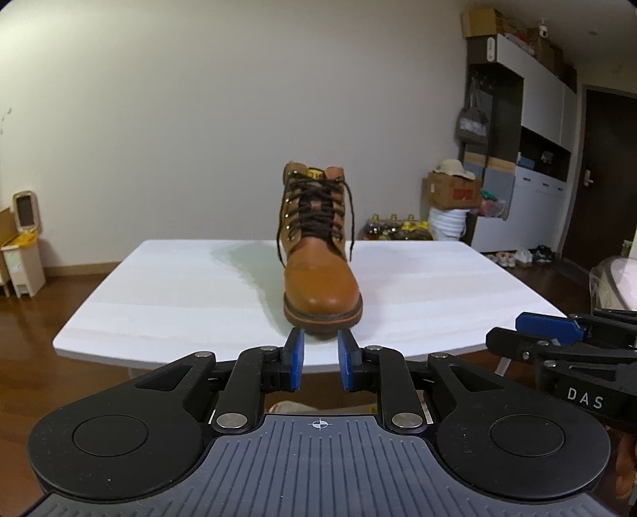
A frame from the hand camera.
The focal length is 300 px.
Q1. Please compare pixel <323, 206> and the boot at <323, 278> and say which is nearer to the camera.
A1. The boot at <323, 278>.

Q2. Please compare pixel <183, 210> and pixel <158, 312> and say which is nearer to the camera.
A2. Pixel <158, 312>.

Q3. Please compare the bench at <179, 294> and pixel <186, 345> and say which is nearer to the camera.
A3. Pixel <186, 345>.

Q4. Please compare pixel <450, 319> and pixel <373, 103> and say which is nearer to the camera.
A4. Pixel <450, 319>.

